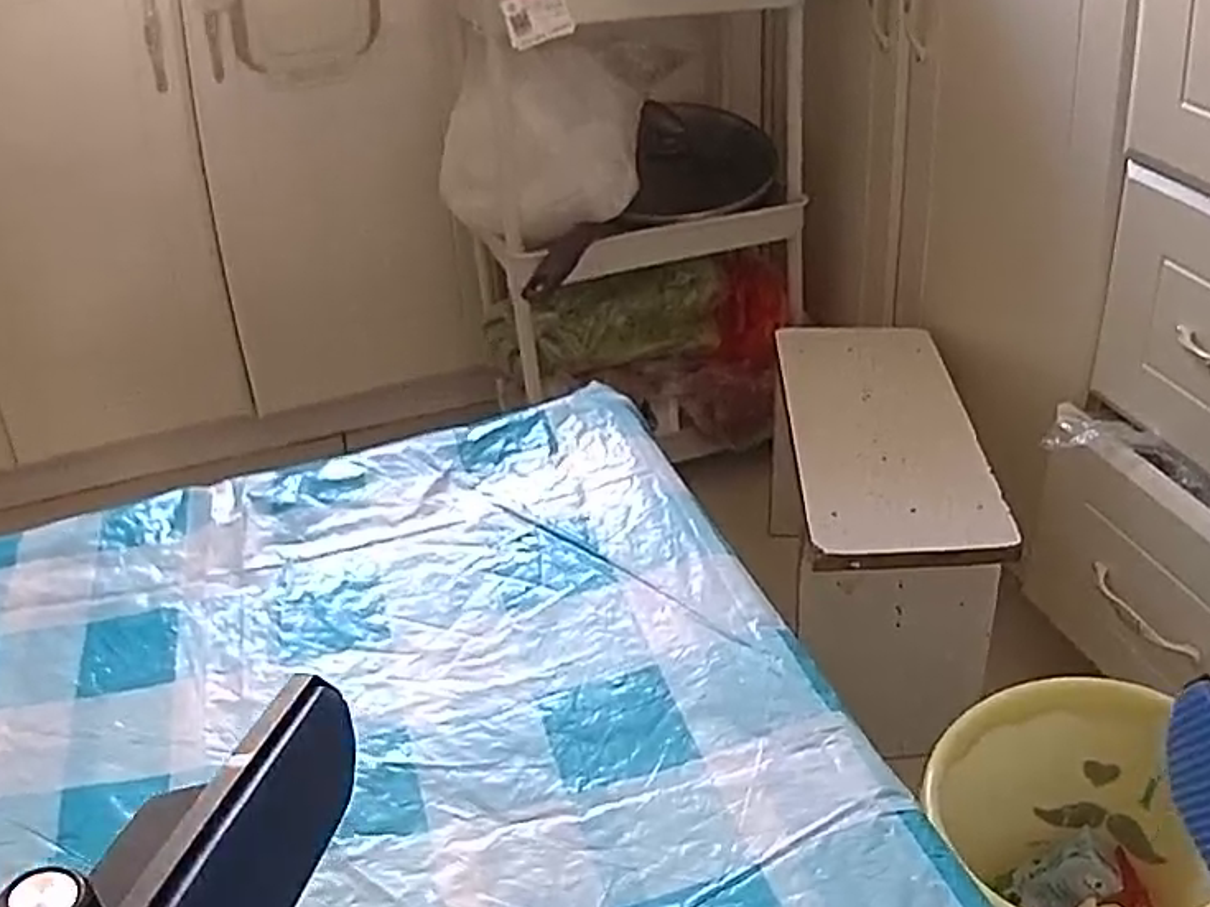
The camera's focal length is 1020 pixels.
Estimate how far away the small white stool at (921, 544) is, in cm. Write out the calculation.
Physical size: about 17.1 cm
Edges: (802, 544), (1019, 544)
Size in pixels = 1019 - 802 = 217 px
Depth = focal length * physical size / size in pixels = 1020 * 17.1 / 217 = 80.4 cm
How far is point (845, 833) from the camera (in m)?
0.35
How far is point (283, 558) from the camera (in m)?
0.48
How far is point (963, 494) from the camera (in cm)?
82.5
